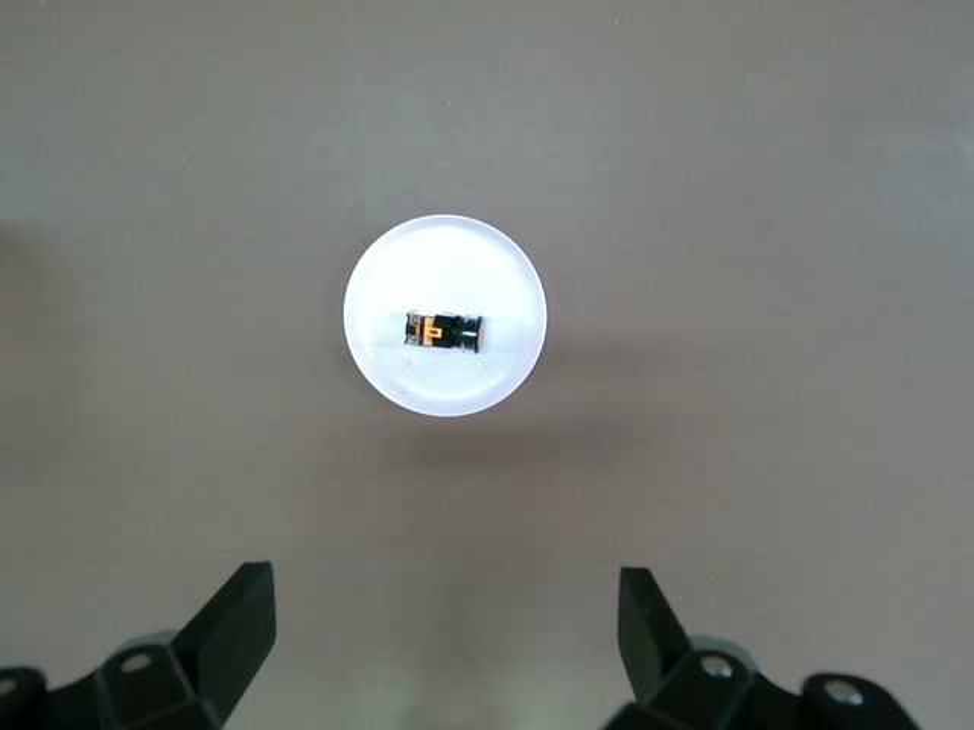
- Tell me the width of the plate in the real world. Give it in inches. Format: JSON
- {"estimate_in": 7.2}
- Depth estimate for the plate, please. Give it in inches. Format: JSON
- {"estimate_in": 21.4}
